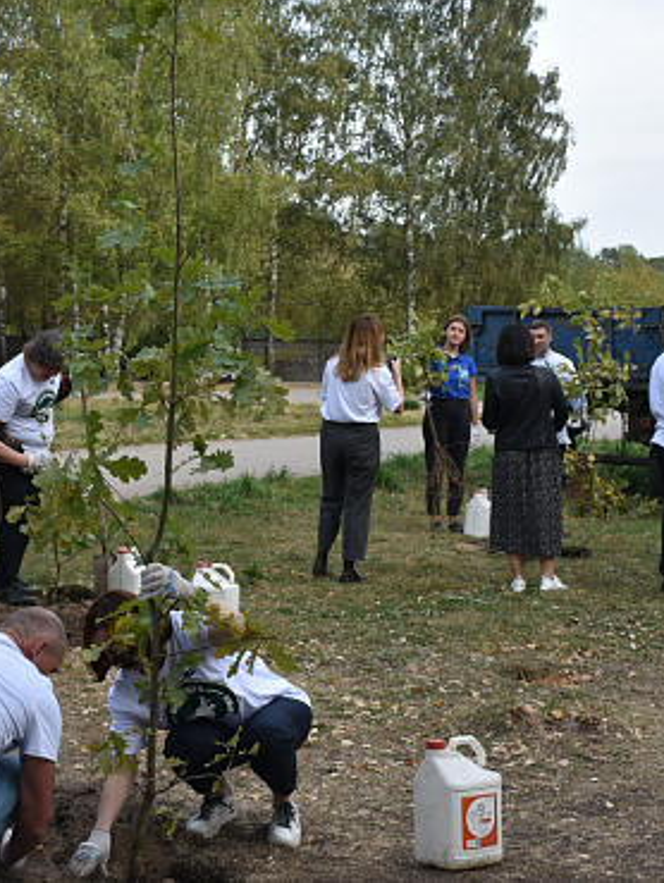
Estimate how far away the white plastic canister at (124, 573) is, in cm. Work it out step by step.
Opposite edges: (124, 546), (125, 591)
True size ≈ 25.2 cm
Size in pixels = √((125 − 124)² + (591 − 546)²) = 45 px
Focal length ≈ 1390 px
Distance from the camera = focal length × true size ÷ size in pixels = 1390 × 25.2 ÷ 45 = 778.4 cm
